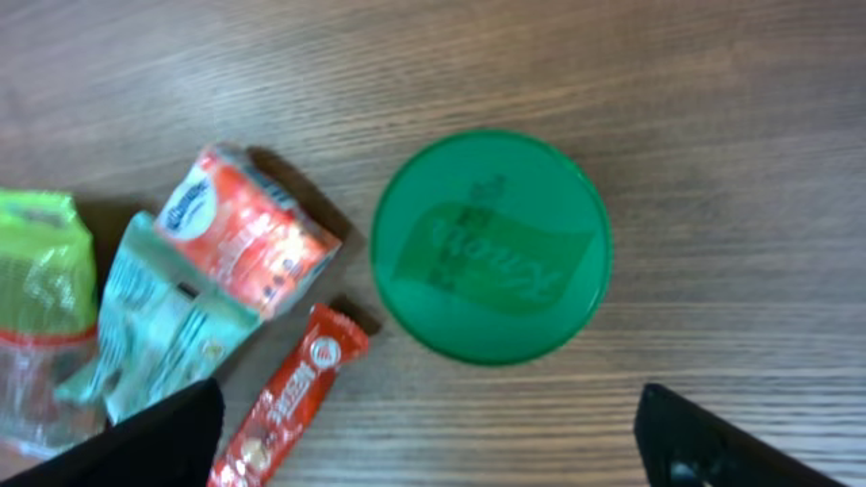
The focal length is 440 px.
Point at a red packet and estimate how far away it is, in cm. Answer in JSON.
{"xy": [332, 345], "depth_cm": 21.0}
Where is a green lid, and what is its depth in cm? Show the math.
Location: (491, 249)
Edges: (372, 232), (611, 262)
Apparent size = √((611 - 372)² + (262 - 232)²) = 241 px
True size ≈ 6.3 cm
Distance = focal length × true size / apparent size = 440 × 6.3 / 241 = 11.5 cm
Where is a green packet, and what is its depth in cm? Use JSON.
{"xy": [176, 326], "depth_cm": 20.7}
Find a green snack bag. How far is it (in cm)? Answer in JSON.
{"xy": [46, 241], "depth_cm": 22.4}
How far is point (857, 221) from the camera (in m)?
0.17
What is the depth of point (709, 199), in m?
0.18
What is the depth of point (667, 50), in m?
0.17
